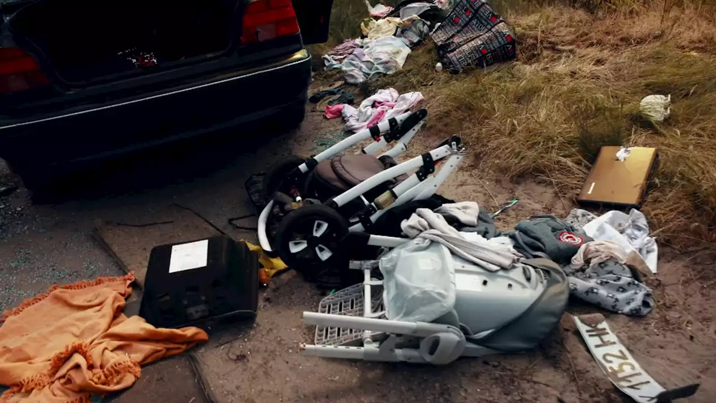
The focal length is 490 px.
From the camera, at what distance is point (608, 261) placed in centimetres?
245

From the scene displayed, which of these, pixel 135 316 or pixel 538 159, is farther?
pixel 538 159

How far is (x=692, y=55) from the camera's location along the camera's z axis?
424cm

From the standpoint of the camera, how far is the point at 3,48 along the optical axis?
2650 millimetres

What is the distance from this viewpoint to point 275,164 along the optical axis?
3.21m

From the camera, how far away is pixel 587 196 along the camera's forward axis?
312 cm

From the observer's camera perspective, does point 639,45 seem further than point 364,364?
Yes

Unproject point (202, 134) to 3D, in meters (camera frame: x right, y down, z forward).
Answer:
(-1.03, -0.45, 3.22)

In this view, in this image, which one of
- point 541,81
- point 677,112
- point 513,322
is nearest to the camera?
point 513,322

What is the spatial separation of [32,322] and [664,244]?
11.4 ft

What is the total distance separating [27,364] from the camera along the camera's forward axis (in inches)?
90.3

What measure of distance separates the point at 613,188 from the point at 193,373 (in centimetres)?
267

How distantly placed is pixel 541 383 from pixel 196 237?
86.8 inches

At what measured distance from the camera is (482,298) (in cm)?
215

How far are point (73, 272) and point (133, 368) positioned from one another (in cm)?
102

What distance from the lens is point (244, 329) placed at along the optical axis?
250cm

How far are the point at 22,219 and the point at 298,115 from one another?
2.14m

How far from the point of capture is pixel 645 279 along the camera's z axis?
99.4 inches

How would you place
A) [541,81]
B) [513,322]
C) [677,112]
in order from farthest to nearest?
[541,81]
[677,112]
[513,322]

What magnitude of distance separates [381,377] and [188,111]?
6.58ft

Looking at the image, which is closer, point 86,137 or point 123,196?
point 86,137

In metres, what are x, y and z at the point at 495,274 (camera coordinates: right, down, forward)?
(0.64, 0.34, 2.24)

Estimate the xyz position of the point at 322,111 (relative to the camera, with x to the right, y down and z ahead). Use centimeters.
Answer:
(-35, -89, 482)
